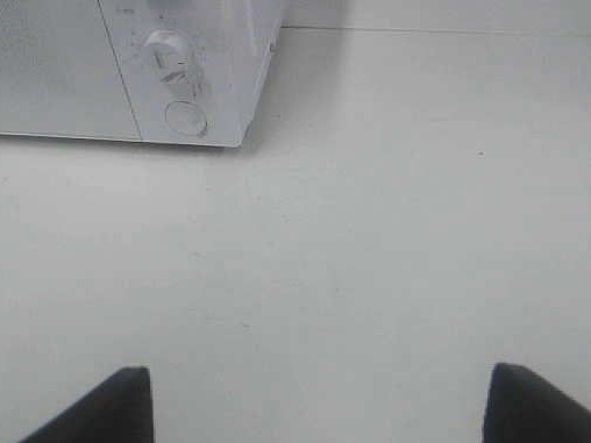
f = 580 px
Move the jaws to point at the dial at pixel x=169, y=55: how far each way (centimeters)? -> Left: 10.4 cm and up: 5.8 cm.
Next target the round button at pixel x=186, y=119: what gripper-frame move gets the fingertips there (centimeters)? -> Left: 10.5 cm, up: 0.4 cm and forward: 41.7 cm.
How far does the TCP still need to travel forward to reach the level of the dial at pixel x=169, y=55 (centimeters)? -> About 36.8 cm.
